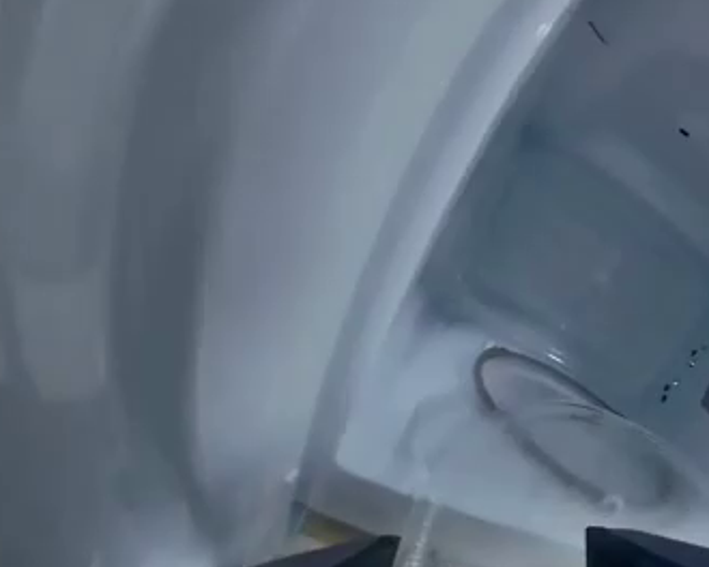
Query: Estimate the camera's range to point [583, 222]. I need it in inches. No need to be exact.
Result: About 10 inches
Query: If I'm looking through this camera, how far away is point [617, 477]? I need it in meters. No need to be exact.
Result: About 0.13 meters
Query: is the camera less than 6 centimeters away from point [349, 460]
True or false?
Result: False
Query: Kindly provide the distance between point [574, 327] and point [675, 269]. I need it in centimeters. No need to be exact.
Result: About 13 centimeters
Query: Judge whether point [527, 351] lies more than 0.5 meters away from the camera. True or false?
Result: False
